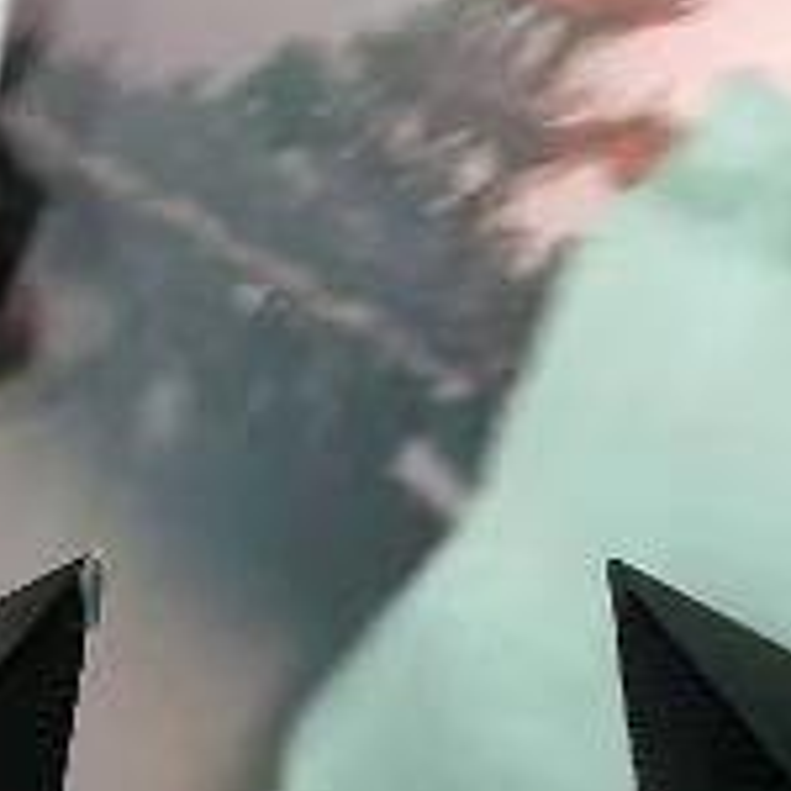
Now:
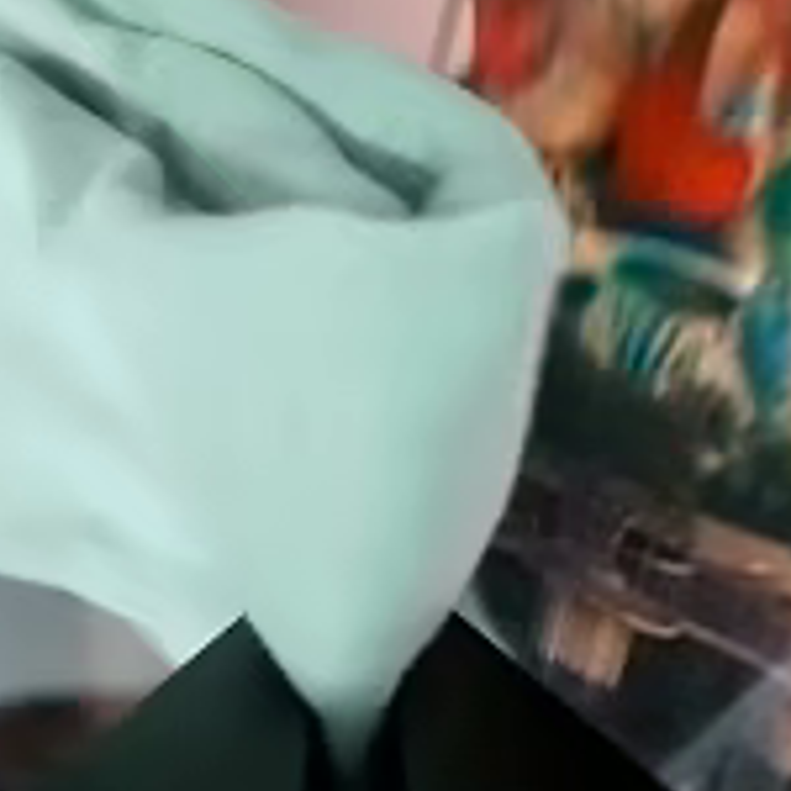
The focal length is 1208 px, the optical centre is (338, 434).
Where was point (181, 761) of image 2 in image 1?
on the gripper
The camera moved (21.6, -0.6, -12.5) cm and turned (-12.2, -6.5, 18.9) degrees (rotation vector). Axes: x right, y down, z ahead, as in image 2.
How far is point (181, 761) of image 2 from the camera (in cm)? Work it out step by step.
In image 1: it moves with the camera, so can't triangulate
Depth: about 12.8 cm
